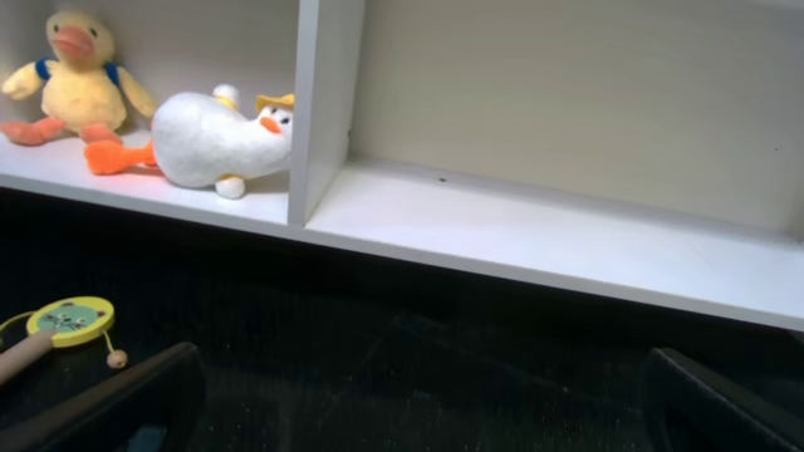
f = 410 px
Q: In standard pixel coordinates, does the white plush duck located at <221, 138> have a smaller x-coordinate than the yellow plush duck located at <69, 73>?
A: no
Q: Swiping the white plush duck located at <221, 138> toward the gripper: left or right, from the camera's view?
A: right
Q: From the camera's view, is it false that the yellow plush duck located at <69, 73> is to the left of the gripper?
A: no
